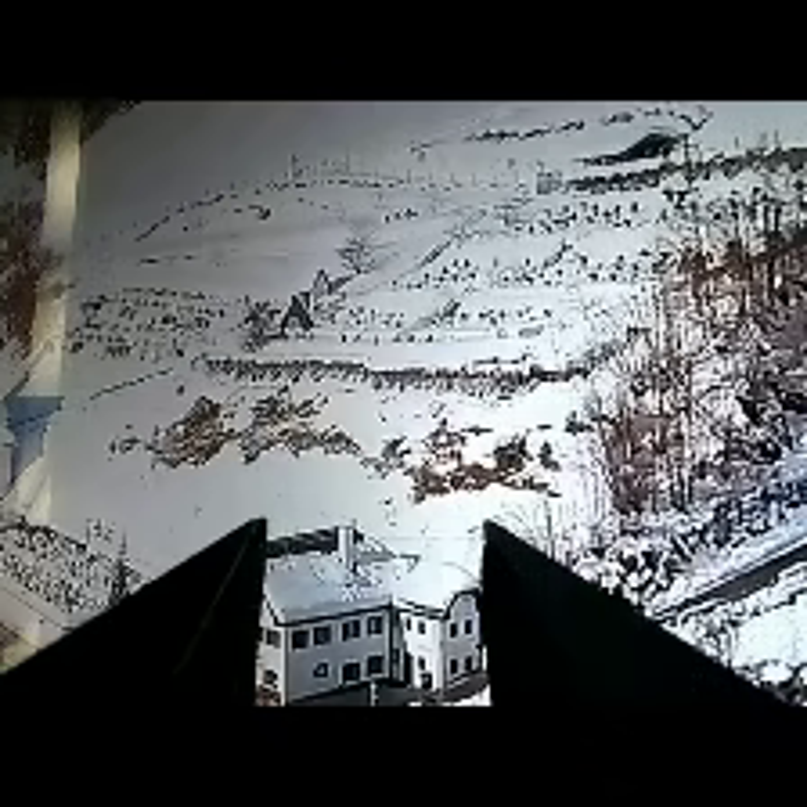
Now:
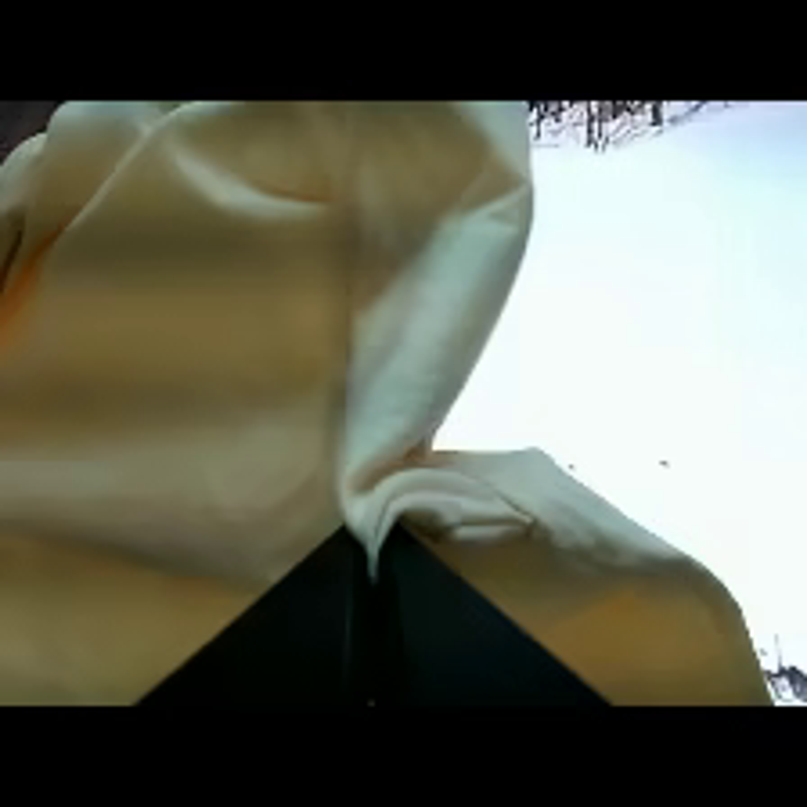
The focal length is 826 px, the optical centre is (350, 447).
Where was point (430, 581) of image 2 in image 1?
on the gripper
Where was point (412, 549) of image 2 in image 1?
on the gripper
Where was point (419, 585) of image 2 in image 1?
on the gripper
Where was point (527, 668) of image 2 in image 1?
on the gripper
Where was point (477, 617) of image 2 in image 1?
on the gripper
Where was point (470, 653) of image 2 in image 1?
on the gripper
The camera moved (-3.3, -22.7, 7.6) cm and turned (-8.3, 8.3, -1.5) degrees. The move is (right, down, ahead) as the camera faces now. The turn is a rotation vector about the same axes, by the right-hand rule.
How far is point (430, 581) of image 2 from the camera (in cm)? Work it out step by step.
Match in image 1: it moves with the camera, so can't triangulate
Depth by eye ≈ 13.4 cm
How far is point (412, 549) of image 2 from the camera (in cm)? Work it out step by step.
Match in image 1: it moves with the camera, so can't triangulate
Depth by eye ≈ 14.8 cm
